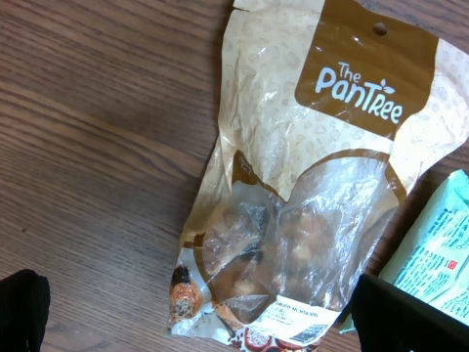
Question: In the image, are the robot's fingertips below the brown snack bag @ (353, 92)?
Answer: Yes.

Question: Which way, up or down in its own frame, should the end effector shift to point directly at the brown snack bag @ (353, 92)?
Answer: Up.

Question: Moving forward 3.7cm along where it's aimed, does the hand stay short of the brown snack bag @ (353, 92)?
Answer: Yes.

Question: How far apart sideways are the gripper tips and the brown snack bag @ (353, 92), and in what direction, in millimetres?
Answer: 80mm right.

